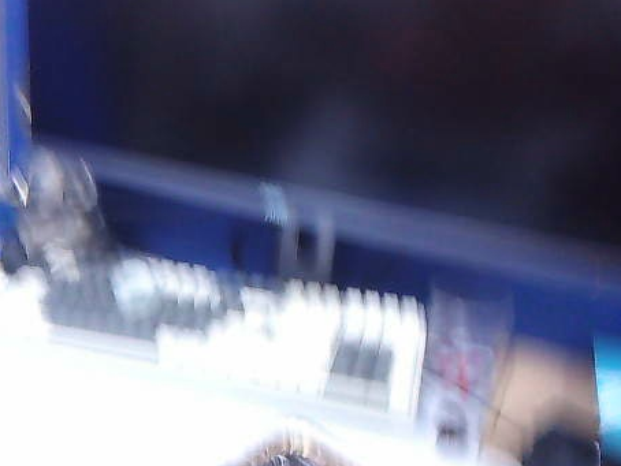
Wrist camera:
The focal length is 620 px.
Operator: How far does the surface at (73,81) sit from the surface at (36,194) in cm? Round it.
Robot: 15 cm
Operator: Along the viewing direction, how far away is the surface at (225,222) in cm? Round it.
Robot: 77 cm
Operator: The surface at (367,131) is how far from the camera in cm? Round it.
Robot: 53 cm
